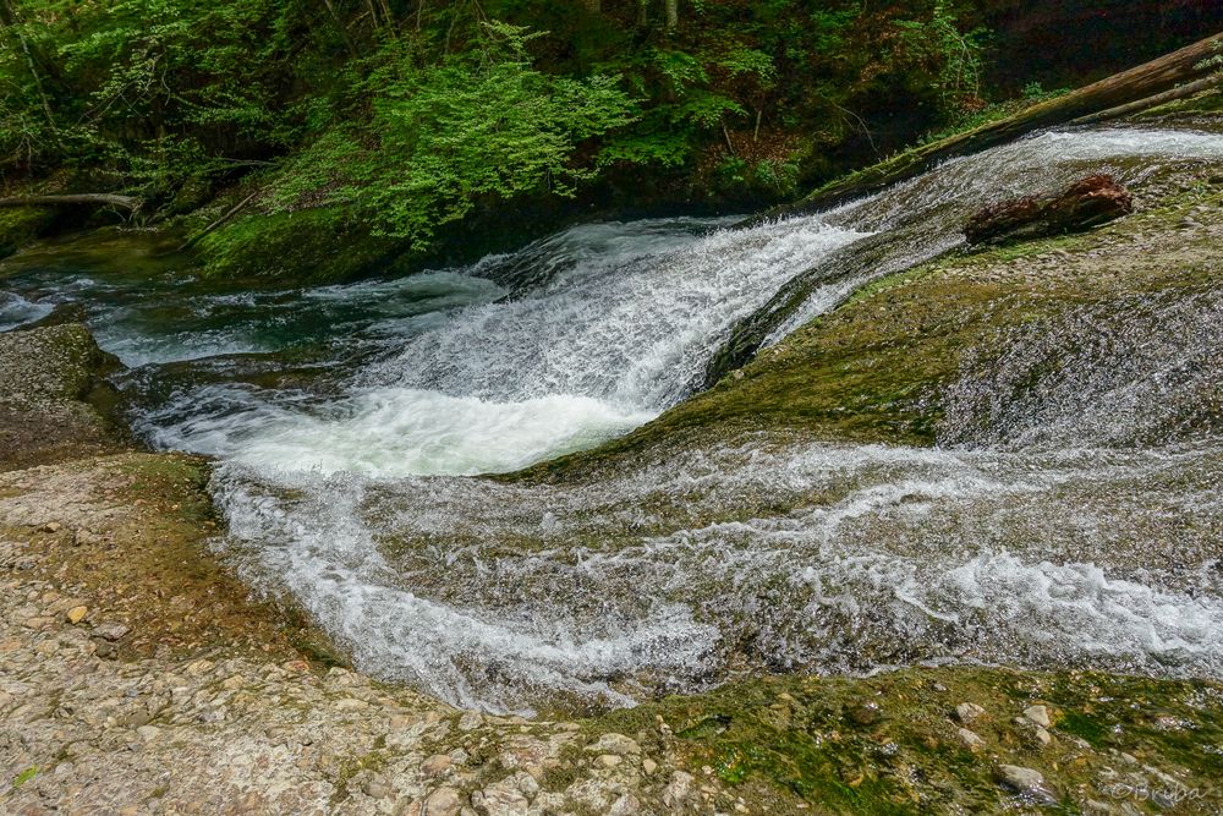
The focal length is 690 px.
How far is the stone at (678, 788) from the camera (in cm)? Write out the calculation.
Edges: (687, 772), (669, 806)
Actual size ≈ 11.6 cm
Size in pixels = sqrt((687 - 669)^2 + (806 - 772)^2) = 38 px
Depth = focal length * actual size / size in pixels = 690 * 11.6 / 38 = 210.6 cm
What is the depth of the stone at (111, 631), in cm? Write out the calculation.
Edges: (93, 628), (126, 634)
Actual size ≈ 16.3 cm
Size in pixels = sqrt((126 - 93)^2 + (634 - 628)^2) = 34 px
Depth = focal length * actual size / size in pixels = 690 * 16.3 / 34 = 330.8 cm
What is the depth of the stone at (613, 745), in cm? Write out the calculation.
Edges: (585, 747), (641, 751)
Actual size ≈ 18.3 cm
Size in pixels = sqrt((641 - 585)^2 + (751 - 747)^2) = 56 px
Depth = focal length * actual size / size in pixels = 690 * 18.3 / 56 = 225.5 cm
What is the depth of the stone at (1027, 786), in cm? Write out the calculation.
Edges: (998, 773), (1054, 791)
Actual size ≈ 17.1 cm
Size in pixels = sqrt((1054 - 998)^2 + (791 - 773)^2) = 59 px
Depth = focal length * actual size / size in pixels = 690 * 17.1 / 59 = 200.0 cm
